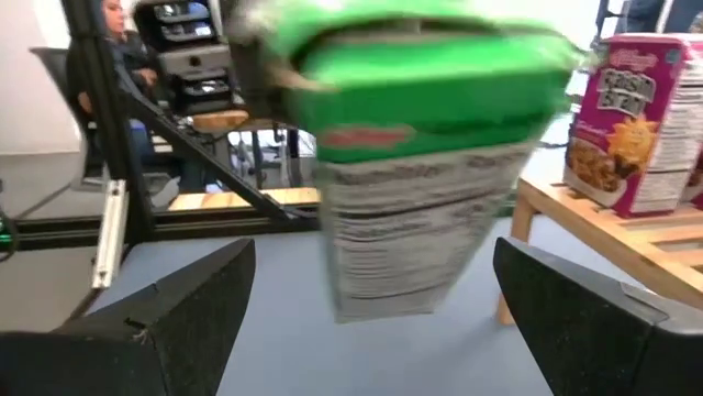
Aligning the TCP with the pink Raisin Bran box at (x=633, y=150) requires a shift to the right.
